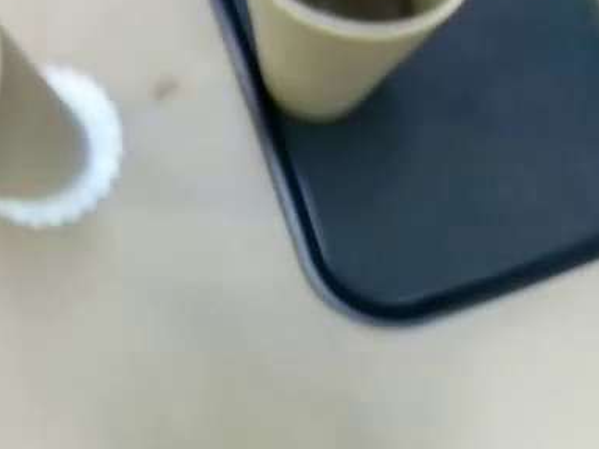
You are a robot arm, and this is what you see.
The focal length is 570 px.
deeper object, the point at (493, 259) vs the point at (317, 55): the point at (493, 259)
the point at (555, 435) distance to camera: 343 mm
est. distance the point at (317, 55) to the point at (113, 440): 254 mm
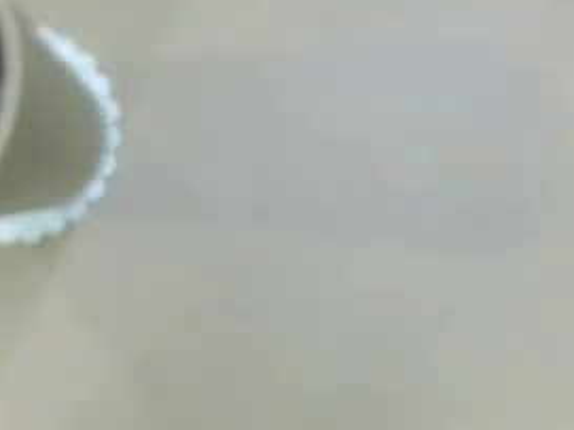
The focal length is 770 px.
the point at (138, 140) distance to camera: 337 mm
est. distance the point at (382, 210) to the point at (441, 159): 35 mm
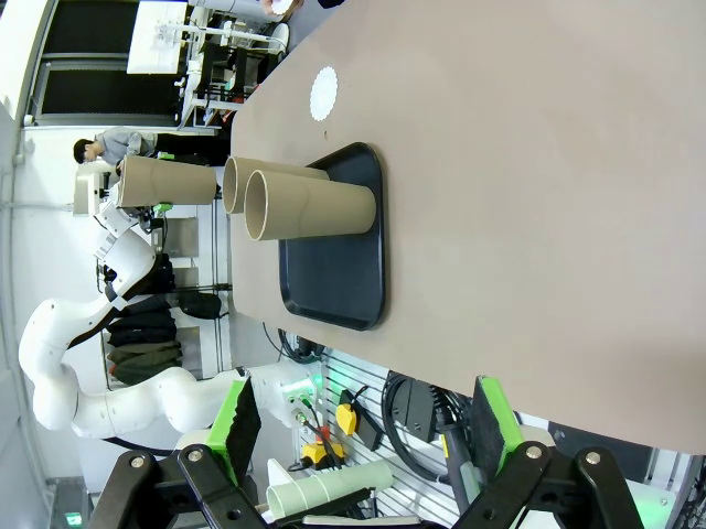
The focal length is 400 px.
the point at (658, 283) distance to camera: 235 mm
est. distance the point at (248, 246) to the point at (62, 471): 4535 mm
